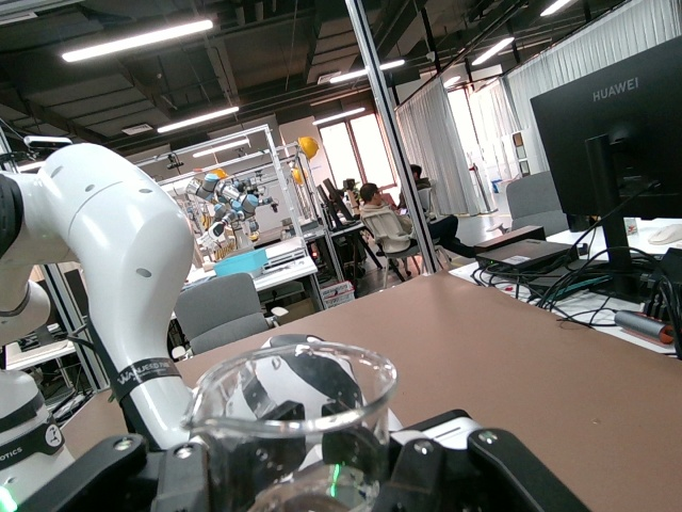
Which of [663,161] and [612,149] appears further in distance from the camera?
[612,149]

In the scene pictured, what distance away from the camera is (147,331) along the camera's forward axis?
35.5 centimetres

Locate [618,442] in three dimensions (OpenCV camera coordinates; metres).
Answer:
(0.318, 0.213, 0.472)

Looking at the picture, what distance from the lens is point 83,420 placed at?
107.3cm

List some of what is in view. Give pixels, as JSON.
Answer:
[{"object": "glass cup", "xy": [299, 412]}]

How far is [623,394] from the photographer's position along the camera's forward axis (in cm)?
54.7

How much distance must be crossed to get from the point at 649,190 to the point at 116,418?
51.01 inches

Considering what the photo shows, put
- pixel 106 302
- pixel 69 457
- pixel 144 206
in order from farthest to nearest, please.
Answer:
pixel 69 457
pixel 144 206
pixel 106 302

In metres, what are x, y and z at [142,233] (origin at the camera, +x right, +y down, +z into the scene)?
(-0.178, -0.022, 0.364)

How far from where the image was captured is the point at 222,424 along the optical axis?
0.348ft

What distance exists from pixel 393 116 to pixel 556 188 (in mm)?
555

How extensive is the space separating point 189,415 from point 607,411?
577mm

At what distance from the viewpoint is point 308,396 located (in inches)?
5.54

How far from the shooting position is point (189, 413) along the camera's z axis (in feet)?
0.395

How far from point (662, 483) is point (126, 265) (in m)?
0.551

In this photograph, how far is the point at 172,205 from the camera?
404 millimetres

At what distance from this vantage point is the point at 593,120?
2.850 ft

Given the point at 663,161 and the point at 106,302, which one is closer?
the point at 106,302
